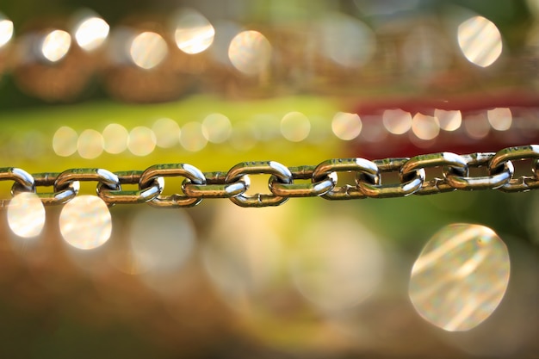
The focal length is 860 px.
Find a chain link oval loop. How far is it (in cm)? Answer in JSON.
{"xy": [303, 187], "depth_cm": 47.1}
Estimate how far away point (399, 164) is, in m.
0.479
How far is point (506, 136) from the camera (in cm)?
69.0
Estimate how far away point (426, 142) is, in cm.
70.5
